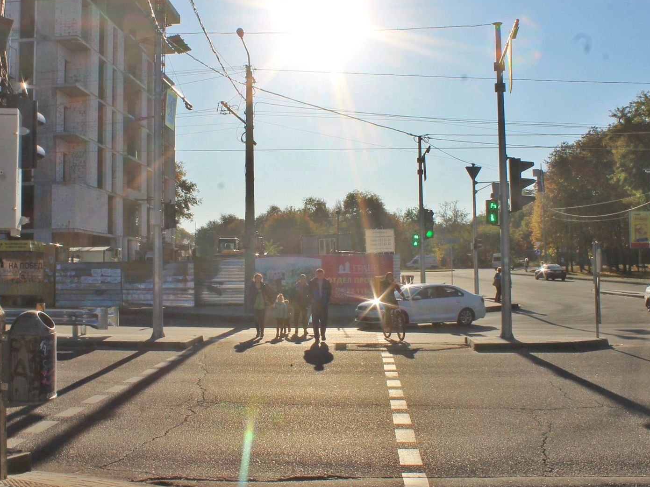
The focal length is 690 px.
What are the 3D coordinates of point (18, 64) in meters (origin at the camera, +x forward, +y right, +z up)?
(37.47, -16.94, 9.92)

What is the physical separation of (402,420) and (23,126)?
5.39 m

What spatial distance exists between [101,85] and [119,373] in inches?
1390

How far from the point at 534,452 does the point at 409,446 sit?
1235 millimetres

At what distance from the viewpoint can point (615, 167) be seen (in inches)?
2600

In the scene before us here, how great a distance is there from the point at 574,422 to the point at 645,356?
268 inches

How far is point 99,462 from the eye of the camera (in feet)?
21.6

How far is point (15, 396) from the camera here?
528 centimetres

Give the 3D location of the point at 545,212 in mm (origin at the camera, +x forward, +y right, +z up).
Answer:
(76096, 23900, 3397)

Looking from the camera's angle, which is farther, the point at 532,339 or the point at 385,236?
the point at 385,236

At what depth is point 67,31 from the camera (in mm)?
38381

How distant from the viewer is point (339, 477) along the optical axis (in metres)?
6.27

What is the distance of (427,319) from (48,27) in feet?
95.1

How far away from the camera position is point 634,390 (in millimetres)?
10296

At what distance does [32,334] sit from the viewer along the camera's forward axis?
5.41m

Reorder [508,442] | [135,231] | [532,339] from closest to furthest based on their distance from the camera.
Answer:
[508,442] < [532,339] < [135,231]

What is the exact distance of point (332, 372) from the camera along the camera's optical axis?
12.0m

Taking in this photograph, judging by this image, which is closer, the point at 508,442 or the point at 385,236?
the point at 508,442

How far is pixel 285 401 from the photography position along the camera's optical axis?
31.0 feet

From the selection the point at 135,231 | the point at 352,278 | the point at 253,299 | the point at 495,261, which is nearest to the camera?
the point at 253,299

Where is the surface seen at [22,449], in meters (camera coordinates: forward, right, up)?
(6.89, -3.07, -2.09)

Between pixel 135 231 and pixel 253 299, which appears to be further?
pixel 135 231

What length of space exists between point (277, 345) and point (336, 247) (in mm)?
31271
